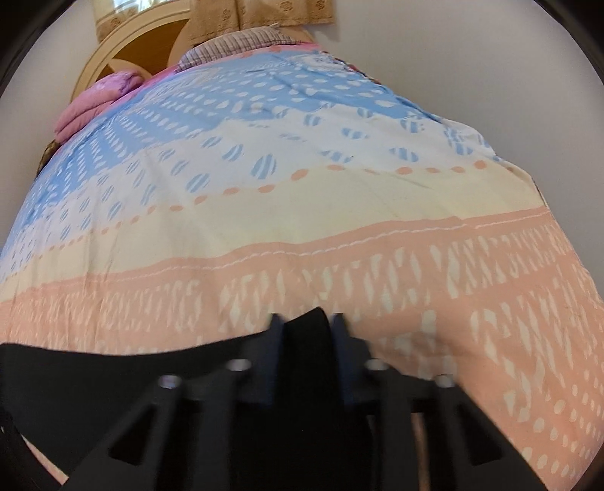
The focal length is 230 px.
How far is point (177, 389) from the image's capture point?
2.63 inches

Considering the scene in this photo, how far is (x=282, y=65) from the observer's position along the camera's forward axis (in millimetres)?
495

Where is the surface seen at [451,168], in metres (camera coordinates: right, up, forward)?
(0.155, 0.097, 0.194)

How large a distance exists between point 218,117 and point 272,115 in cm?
10.5

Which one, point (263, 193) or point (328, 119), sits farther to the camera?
point (328, 119)

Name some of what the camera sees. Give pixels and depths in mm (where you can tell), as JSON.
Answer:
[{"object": "pants", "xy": [94, 373]}, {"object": "pink blanket", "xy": [94, 101]}, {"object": "bedspread", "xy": [339, 196], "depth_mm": 190}]

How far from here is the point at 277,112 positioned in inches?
11.98

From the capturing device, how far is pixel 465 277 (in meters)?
0.134

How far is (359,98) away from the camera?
0.317 meters

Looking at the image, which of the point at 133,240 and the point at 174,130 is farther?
the point at 174,130

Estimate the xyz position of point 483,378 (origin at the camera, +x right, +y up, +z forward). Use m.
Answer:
(0.106, -0.069, 0.094)

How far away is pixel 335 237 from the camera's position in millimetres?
169

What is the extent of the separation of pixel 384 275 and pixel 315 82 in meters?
0.442

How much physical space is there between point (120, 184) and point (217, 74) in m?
0.543

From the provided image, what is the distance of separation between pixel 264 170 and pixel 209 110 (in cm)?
27.3

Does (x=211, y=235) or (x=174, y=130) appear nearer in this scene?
(x=211, y=235)

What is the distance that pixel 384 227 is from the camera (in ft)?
0.546

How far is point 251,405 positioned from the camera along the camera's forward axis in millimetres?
70
